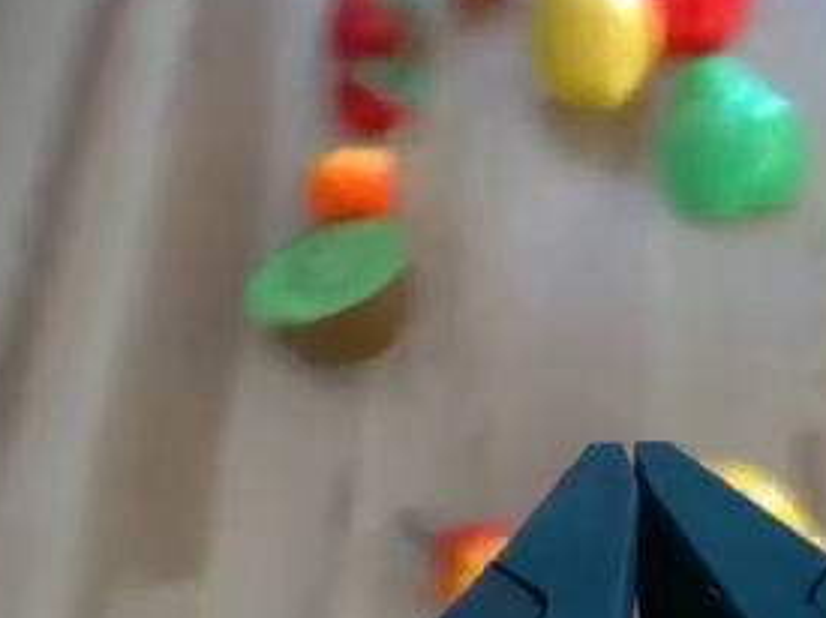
Would a 20 millimetres slot accommodate the green pear widthwise? Answer yes or no.
No
